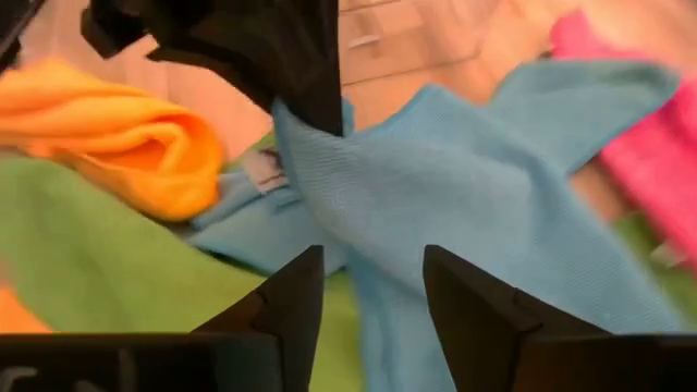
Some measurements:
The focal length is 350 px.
In this image, the blue towel near <477, 168> sits on the gripper's right.
To bring the jaws onto the green towel near <107, 276> vertically in the wrist view, the gripper should travel 8 cm down.
The alignment correction needed for the small microfiber towel near <81, 120> in the end effector's frame is 25 cm to the left and 1 cm up.
The off-center distance of the green towel near <107, 276> from the gripper centerline is 17 cm to the left.
